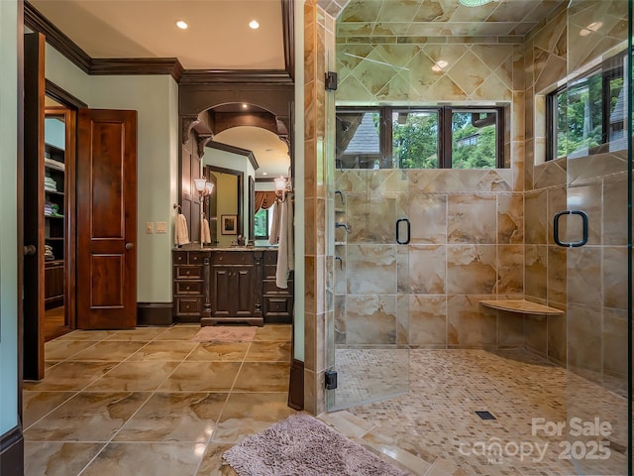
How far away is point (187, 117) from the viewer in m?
3.43

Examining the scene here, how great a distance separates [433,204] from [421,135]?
684mm

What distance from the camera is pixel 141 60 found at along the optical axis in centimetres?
315

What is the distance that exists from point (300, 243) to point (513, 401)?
1.63m

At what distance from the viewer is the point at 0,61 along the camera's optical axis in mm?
1134

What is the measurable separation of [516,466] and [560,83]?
2.71 m

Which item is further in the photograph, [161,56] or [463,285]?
[161,56]

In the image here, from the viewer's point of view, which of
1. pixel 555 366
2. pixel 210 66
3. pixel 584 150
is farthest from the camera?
pixel 210 66

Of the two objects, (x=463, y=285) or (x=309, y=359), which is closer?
(x=309, y=359)

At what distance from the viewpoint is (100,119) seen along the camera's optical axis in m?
3.04

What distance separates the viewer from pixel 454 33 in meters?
2.55

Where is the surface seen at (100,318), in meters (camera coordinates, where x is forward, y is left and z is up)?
(3.03, 2.32, -0.87)

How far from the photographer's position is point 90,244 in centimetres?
303

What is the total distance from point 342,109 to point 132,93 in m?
2.62

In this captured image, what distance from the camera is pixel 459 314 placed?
8.58 feet

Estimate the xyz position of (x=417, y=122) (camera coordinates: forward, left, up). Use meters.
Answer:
(2.71, -0.96, 1.11)

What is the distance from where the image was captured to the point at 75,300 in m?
3.02

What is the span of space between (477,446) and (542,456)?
28cm

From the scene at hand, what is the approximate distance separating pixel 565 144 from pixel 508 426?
1793 mm

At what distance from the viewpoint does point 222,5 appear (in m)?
2.41

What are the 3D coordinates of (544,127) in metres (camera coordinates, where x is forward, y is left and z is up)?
(2.49, -2.00, 0.97)

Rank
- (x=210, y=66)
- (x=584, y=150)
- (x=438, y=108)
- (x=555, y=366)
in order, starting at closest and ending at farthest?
1. (x=584, y=150)
2. (x=555, y=366)
3. (x=438, y=108)
4. (x=210, y=66)

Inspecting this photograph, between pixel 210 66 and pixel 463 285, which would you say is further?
pixel 210 66
